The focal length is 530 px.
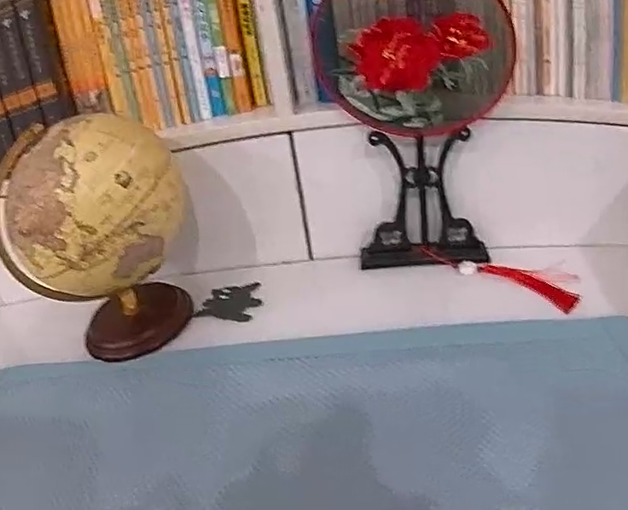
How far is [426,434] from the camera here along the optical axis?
1.293ft

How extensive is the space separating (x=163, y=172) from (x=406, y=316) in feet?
0.939

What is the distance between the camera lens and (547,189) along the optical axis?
0.595m

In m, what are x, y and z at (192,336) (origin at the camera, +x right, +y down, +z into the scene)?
(-0.135, 0.087, 0.569)

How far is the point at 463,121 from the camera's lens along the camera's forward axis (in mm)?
539

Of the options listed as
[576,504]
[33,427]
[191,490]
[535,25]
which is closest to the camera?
[576,504]

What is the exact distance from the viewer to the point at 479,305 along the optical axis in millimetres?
543

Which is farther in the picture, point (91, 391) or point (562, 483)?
point (91, 391)

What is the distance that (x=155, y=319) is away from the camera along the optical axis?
57.9 cm

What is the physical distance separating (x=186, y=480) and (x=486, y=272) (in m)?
0.405

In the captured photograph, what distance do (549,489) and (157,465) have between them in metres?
0.317

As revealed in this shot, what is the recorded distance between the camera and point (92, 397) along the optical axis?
492mm

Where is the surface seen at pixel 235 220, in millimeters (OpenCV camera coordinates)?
(-97, -45, 651)

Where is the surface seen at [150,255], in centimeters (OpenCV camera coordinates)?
(-16.0, -0.4, 50.5)

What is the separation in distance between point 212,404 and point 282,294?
7.23 inches

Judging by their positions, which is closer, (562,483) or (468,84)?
(562,483)

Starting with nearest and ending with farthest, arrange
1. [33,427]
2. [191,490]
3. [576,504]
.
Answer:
[576,504] < [191,490] < [33,427]

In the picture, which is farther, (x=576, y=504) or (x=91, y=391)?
(x=91, y=391)

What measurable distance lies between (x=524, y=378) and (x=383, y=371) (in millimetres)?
129

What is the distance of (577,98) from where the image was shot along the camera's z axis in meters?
0.576

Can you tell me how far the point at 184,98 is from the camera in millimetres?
617

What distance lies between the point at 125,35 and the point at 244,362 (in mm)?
417

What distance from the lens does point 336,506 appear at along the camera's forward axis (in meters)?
0.348
